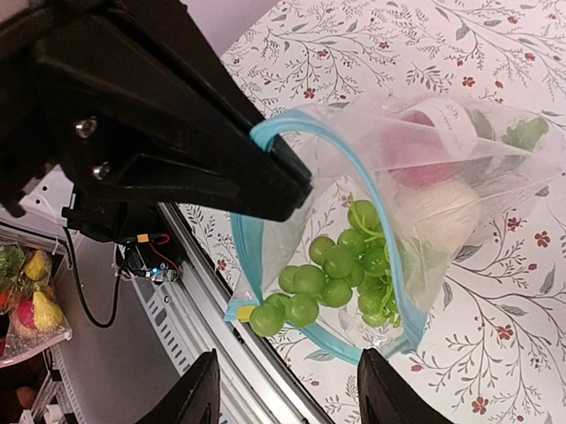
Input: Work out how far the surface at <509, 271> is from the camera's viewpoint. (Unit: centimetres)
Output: 22.5 centimetres.
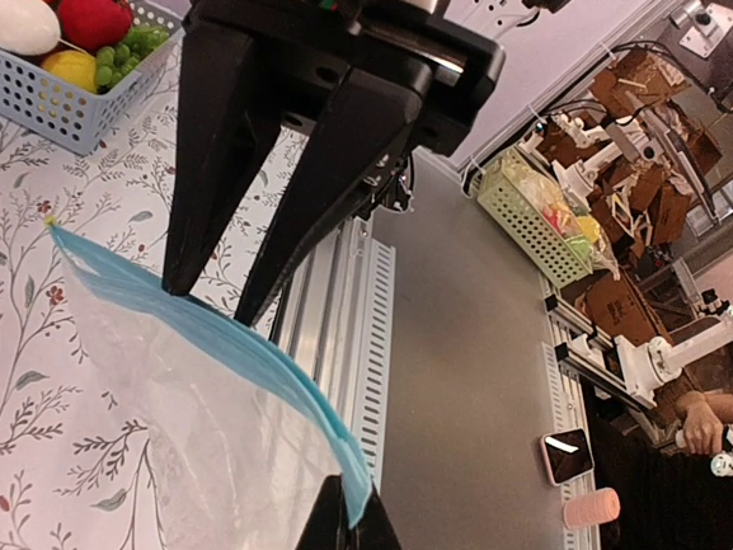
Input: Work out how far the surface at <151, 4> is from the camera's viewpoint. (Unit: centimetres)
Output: 40.3 centimetres.
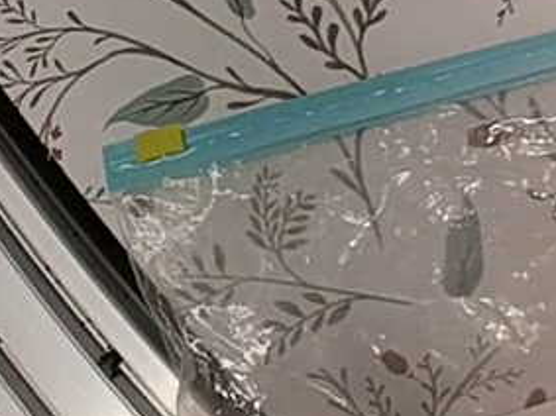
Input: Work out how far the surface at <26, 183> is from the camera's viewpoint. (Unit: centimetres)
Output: 20.7 centimetres.
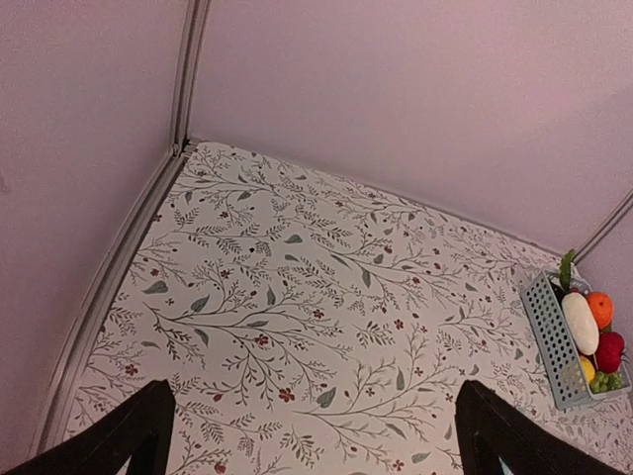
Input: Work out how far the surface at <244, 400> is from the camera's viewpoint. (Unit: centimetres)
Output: 34.2 centimetres.
